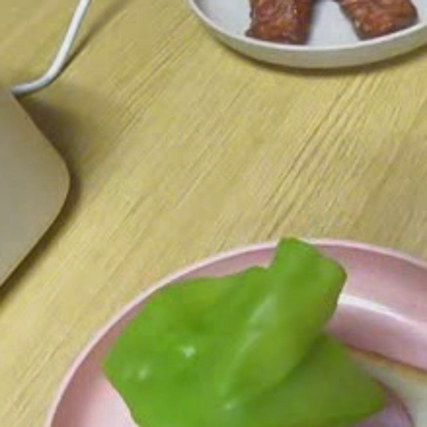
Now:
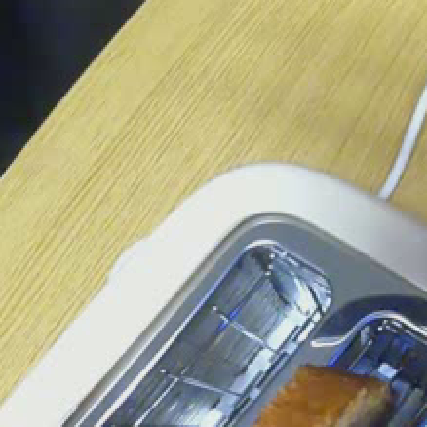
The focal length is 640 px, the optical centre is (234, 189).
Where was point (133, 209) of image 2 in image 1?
out of view
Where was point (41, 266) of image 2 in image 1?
out of view
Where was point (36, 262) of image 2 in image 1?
out of view
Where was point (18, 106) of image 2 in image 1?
out of view
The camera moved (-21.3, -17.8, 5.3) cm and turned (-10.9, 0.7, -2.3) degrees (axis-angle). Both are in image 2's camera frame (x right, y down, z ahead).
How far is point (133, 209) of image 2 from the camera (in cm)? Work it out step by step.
Match in image 1: out of view, so can't triangulate
Depth: about 38.6 cm
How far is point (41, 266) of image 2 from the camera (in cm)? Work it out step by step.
Match in image 1: out of view, so can't triangulate
Depth: about 38.1 cm
